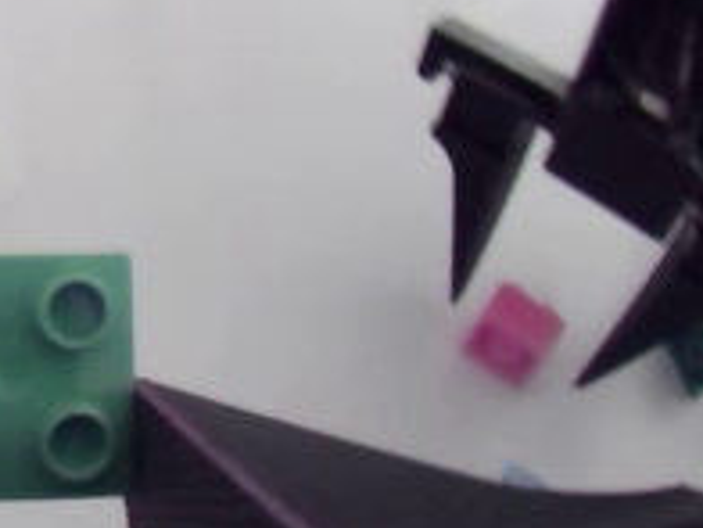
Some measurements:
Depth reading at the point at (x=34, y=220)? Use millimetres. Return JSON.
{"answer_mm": 335}
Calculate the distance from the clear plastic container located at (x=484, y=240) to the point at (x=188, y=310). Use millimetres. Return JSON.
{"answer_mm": null}
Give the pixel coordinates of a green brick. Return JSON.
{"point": [12, 368]}
